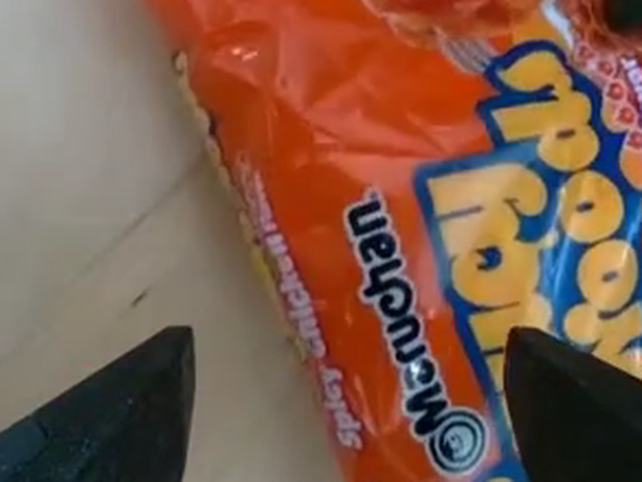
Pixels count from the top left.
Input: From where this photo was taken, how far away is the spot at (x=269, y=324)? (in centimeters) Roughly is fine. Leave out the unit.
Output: 15
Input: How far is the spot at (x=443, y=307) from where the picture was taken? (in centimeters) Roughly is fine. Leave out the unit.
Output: 12
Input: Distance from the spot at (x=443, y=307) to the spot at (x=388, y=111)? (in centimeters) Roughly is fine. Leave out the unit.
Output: 3
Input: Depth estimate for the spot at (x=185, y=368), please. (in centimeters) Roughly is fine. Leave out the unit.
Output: 10
